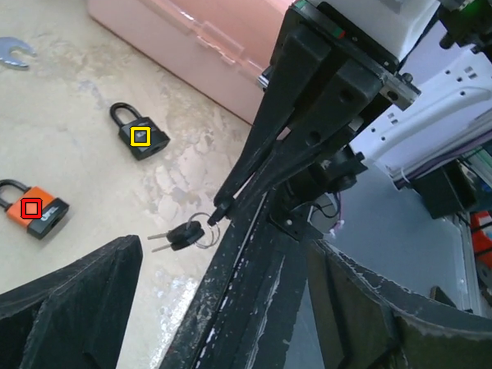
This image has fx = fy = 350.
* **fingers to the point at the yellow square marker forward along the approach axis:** 29.2 cm
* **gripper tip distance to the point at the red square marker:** 30.0 cm
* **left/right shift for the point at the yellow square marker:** left by 12.9 cm
